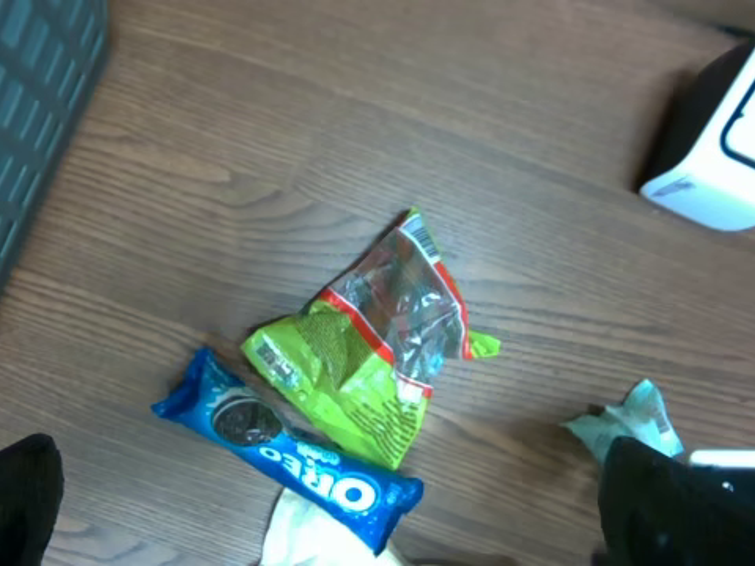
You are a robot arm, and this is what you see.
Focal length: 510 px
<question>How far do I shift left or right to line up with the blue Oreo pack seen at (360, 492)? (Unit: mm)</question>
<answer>right 27</answer>
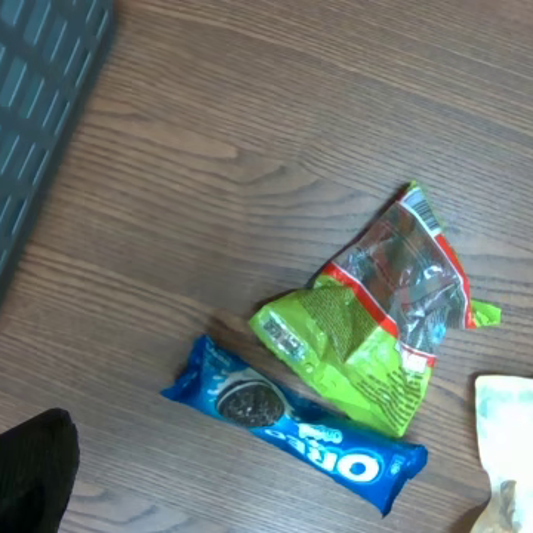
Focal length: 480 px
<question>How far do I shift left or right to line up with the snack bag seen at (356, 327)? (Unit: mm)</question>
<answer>right 23</answer>
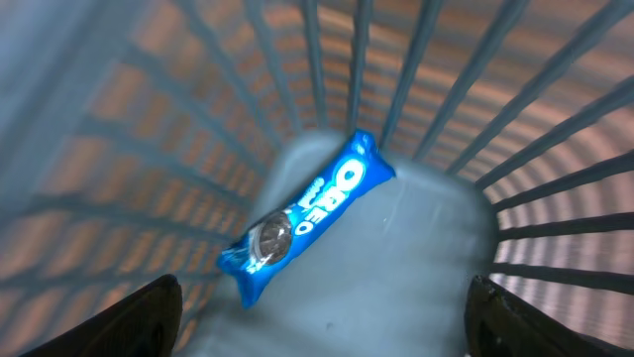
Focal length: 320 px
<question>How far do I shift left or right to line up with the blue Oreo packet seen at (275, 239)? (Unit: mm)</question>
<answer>left 38</answer>
